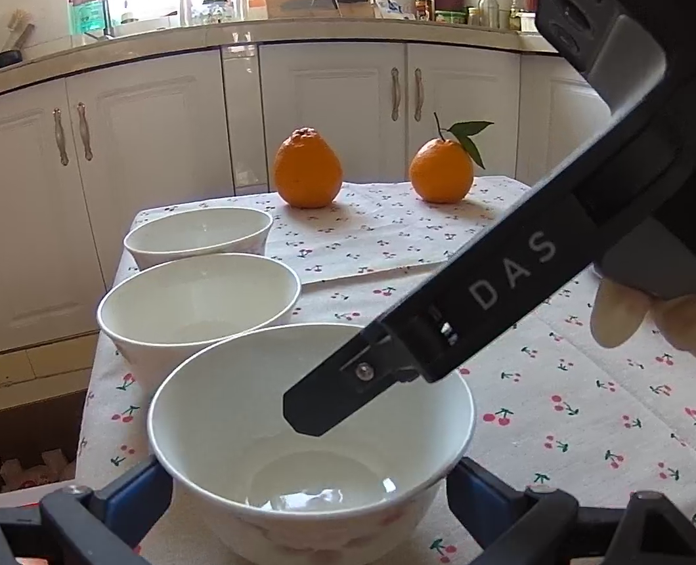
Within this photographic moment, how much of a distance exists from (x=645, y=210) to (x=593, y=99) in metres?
1.21

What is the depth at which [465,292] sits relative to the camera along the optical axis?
97 millimetres

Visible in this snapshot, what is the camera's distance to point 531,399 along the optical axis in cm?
25.4

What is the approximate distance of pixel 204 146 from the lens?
3.667 ft

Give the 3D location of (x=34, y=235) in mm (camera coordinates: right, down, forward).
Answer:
(-771, -141, 1037)

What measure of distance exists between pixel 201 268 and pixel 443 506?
7.92 inches

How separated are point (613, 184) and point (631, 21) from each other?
0.188 feet

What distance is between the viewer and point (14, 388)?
1133 millimetres

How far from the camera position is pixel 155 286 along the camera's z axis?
0.28m

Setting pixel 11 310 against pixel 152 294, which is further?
pixel 11 310

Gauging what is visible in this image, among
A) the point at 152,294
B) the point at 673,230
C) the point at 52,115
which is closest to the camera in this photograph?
the point at 673,230

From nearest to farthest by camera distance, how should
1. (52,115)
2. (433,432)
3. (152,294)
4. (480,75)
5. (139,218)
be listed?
(433,432), (152,294), (139,218), (52,115), (480,75)

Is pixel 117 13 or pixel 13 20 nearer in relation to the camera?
pixel 13 20

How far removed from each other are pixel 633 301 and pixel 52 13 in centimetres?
172.6

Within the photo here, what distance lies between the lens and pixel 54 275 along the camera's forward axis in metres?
1.10

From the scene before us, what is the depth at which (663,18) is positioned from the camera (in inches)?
3.60

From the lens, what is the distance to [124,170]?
42.12 inches

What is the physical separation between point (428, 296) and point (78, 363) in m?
1.36

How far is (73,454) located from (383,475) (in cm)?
70.4

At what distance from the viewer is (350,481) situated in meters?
0.17

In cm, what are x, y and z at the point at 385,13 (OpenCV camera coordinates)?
(14.2, -94.3, 152.2)

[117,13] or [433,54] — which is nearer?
[433,54]

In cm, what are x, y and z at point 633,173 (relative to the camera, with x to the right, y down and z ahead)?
(5.9, -2.4, 8.8)
